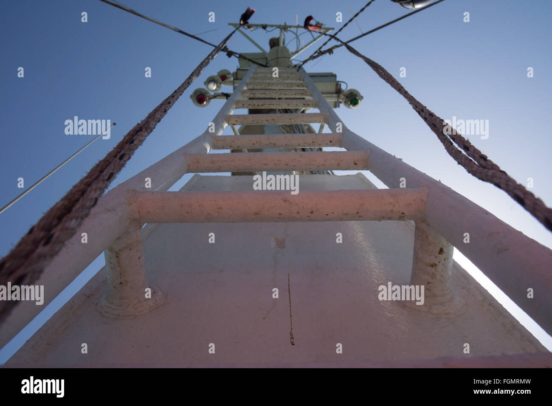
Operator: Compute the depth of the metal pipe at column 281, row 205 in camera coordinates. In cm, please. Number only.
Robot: 42.7
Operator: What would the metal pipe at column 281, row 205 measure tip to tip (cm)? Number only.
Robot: 35.0
